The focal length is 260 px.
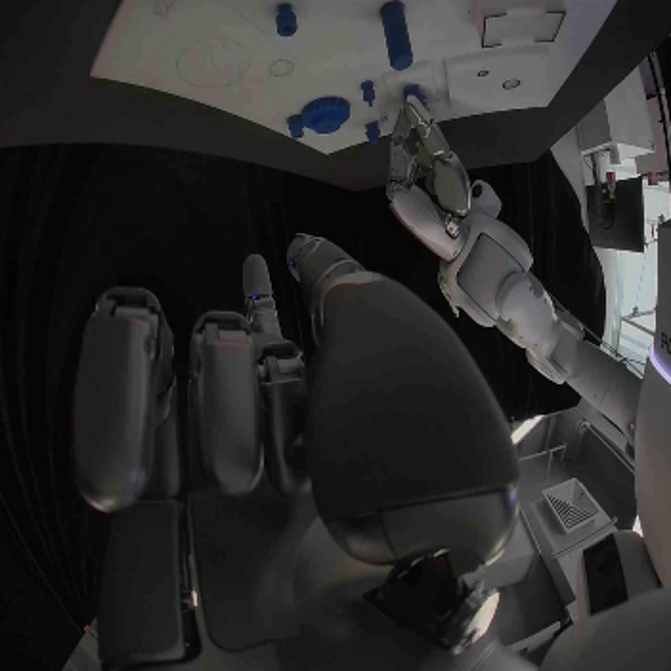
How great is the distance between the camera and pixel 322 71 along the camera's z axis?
0.637ft

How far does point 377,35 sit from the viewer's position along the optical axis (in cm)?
13.7

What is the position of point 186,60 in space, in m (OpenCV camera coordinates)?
(-0.116, -0.172, 0.131)

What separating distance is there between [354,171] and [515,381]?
1.174m

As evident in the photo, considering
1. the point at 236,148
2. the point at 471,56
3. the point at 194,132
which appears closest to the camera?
the point at 471,56

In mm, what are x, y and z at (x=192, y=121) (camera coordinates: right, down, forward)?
(-162, -194, 221)

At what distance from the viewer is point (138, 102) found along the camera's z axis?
0.154 metres

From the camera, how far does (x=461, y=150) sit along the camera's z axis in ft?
1.570

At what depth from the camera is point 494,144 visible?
1.431 feet

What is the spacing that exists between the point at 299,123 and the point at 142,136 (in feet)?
0.642

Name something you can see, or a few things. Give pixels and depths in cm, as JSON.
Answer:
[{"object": "slim pin", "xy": [373, 132], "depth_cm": 32.4}, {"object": "gear", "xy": [320, 113], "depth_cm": 25.3}]

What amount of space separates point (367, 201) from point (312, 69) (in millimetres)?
833

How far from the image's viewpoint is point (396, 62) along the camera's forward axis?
122mm

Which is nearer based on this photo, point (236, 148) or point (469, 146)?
point (236, 148)

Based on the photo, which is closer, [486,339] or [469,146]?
[469,146]

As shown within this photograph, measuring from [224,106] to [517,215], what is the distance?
4.721 ft

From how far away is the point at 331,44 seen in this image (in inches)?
5.66

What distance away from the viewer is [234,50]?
0.460ft
